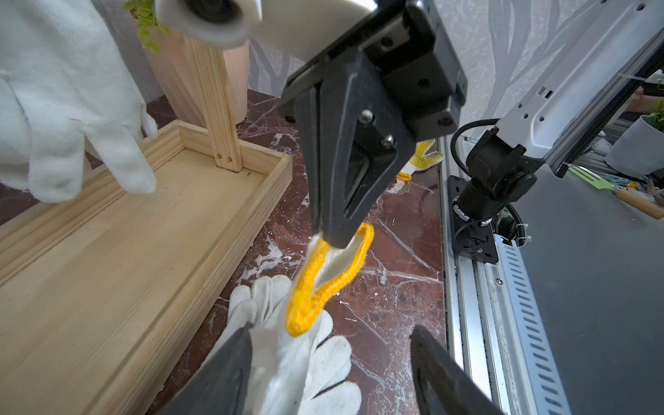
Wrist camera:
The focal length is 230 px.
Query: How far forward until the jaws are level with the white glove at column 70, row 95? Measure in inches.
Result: 6 in
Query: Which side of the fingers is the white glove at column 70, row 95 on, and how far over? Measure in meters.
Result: 0.21 m to the left
